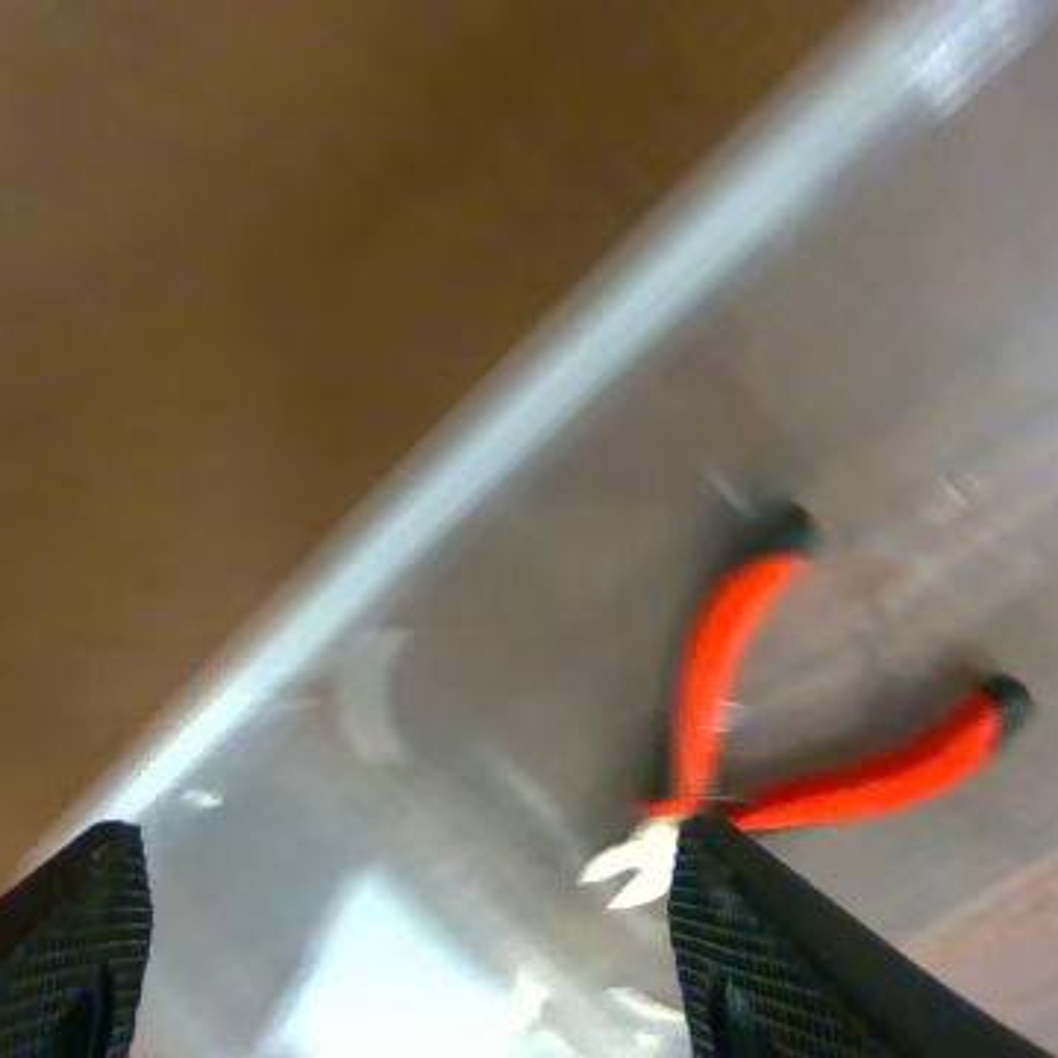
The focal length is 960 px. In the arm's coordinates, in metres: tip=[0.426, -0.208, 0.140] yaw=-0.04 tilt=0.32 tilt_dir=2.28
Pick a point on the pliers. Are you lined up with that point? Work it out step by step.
Pliers: at (921, 768)
Spot straight below the gripper: (547, 543)
Error right in the image ≈ 0.090 m
Error up in the image ≈ -0.047 m
Image right, in the arm's axes = (cos(yaw), sin(yaw)) = (cos(-0.04), sin(-0.04)) = (0.999, -0.040)
Image up, in the arm's axes = (-sin(yaw), cos(yaw)) = (0.040, 0.999)
Move = error right × image right + error up × image up = 0.090 × (0.999, -0.040) + (-0.047) × (0.040, 0.999) = (0.088, -0.051) m
Goal = tip + move = (0.426, -0.208) + (0.088, -0.051) = (0.514, -0.259) m
Distance to move = √(0.088² + (-0.051)²) = 0.102 m
Lined up (within 0.02 m)? 0.102 ≥ 0.02, so no
